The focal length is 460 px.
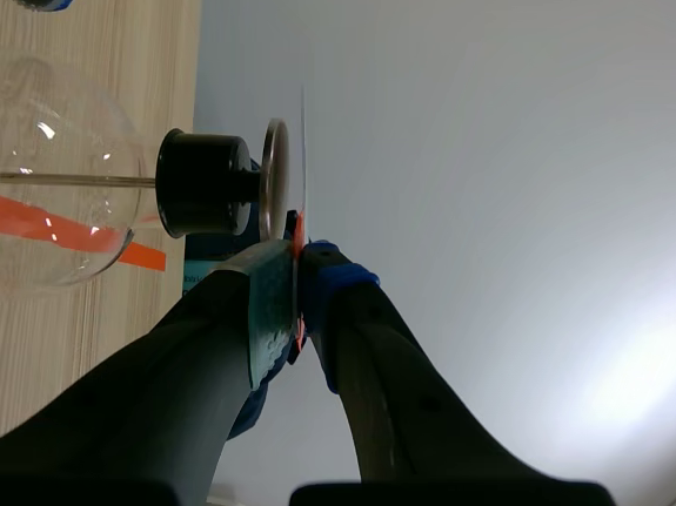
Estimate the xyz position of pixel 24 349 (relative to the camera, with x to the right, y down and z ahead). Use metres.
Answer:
(-0.180, 0.055, 0.262)

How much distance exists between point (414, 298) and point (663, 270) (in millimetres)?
629

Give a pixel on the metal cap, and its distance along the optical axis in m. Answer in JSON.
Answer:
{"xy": [276, 179], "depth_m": 0.161}

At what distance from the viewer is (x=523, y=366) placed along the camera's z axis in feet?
4.623

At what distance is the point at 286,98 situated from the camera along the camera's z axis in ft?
3.024

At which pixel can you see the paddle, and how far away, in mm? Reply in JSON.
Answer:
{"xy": [305, 143], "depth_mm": 983}

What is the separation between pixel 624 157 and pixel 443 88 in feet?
1.415

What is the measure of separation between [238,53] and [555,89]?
2.051 ft

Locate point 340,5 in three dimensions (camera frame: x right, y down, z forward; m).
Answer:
(0.004, -0.448, 0.819)

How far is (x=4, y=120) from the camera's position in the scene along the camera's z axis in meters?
0.240

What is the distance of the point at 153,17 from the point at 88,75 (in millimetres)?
150

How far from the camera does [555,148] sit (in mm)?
967

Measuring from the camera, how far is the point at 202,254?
0.612 m

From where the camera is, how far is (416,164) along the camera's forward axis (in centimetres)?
100.1

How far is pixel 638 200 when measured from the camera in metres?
1.029

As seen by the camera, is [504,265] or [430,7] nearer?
[430,7]

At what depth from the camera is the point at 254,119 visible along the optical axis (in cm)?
94.9

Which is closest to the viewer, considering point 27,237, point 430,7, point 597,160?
point 27,237

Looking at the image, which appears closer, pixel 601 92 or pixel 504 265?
pixel 601 92
